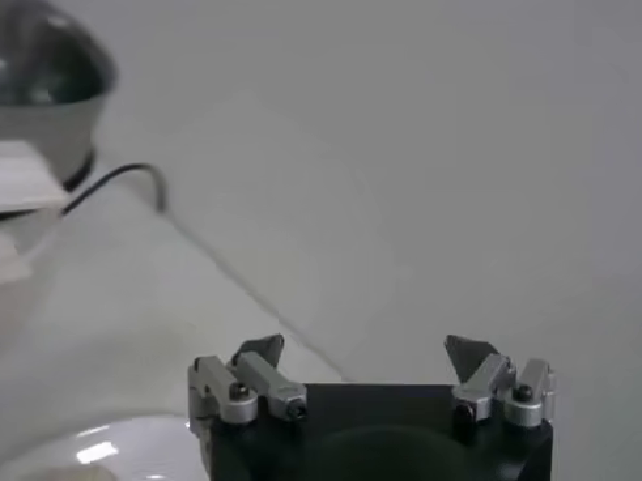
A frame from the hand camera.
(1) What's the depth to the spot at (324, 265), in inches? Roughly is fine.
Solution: Its depth is about 20 inches.
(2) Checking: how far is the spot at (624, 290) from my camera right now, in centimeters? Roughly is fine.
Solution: I'd say 35 centimeters.
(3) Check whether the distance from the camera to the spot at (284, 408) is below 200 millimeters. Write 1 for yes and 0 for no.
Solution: 1
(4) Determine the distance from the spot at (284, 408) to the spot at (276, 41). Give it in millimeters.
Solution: 413 millimeters
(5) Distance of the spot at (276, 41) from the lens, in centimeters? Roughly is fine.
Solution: Its depth is about 46 centimeters.
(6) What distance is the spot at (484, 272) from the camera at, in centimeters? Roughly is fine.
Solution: About 42 centimeters from the camera.
